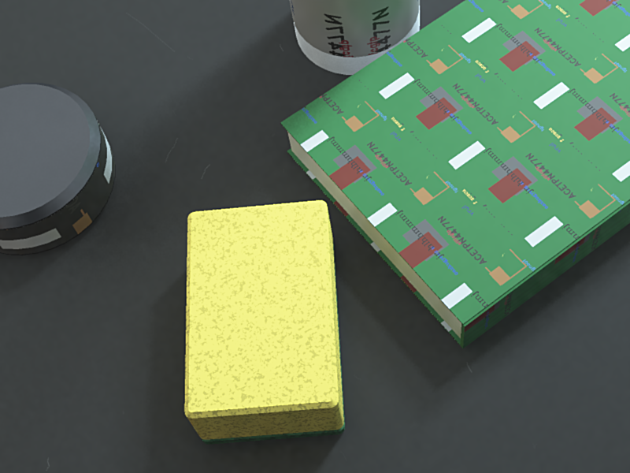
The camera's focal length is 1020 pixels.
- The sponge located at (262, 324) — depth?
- 17.1 in, roughly.
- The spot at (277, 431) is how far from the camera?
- Roughly 17.3 in.
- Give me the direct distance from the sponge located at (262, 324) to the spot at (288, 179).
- Best guess: 4.1 in.
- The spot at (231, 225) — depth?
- Looks like 18.1 in.
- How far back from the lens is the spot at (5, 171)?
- I'd say 19.3 in.
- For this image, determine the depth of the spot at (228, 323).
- Roughly 17.2 in from the viewpoint.
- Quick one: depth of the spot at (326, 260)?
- The depth is 17.6 in.
